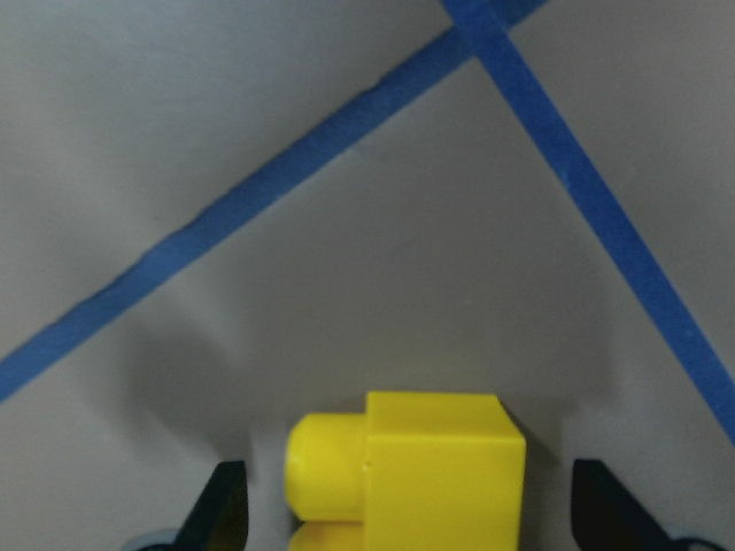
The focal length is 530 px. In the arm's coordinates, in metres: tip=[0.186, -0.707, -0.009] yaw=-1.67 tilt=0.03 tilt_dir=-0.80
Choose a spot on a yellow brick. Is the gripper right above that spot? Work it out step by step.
Yellow brick: pixel (418, 470)
Where the gripper would land: (411, 468)
Offset right in the picture ~ 0.000 m
Offset up in the picture ~ 0.014 m
Picture right, in the arm's axes = (cos(yaw), sin(yaw)) = (cos(-1.67), sin(-1.67)) = (-0.099, -0.995)
Picture up, in the arm's axes = (-sin(yaw), cos(yaw)) = (0.995, -0.099)
Move = offset right * picture right + offset up * picture up = 0.000 * (-0.099, -0.995) + 0.014 * (0.995, -0.099) = (0.014, -0.001) m
Goal = tip + move = (0.186, -0.707) + (0.014, -0.001) = (0.200, -0.708) m
Length of the move = sqrt(0.014**2 + (-0.001)**2) = 0.014 m
Lined up (within 0.02 m)? 0.014 < 0.02, so yes
